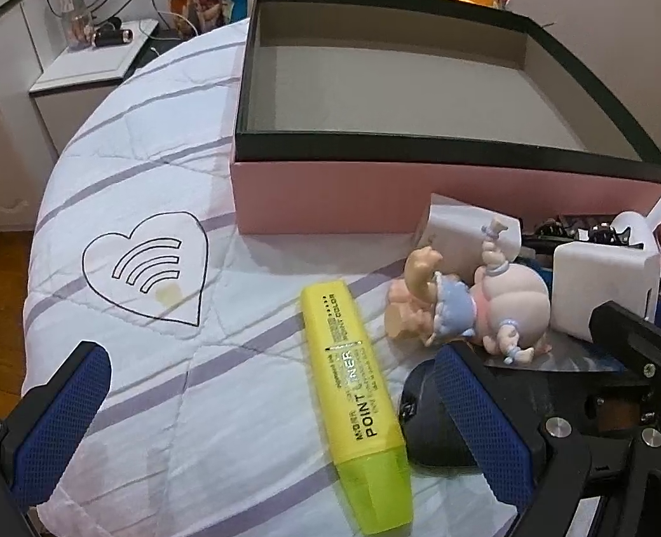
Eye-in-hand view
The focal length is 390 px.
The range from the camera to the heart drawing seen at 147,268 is 17.0 cm.
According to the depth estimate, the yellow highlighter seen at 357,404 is 13.6 cm from the camera.
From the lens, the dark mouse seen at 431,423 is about 13.8 cm away.
